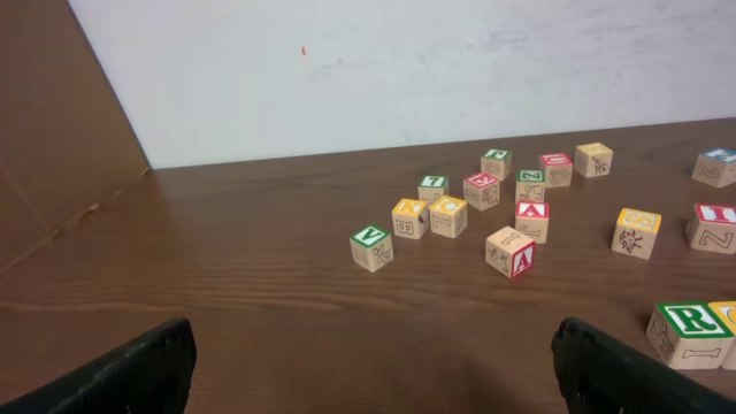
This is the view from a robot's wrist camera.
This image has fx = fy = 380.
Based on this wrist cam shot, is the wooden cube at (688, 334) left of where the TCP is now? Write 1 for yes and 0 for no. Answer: 0
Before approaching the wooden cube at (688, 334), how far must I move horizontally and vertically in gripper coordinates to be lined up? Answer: right by 19.6 cm, down by 9.8 cm
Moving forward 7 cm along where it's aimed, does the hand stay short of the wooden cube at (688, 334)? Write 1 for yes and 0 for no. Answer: 1
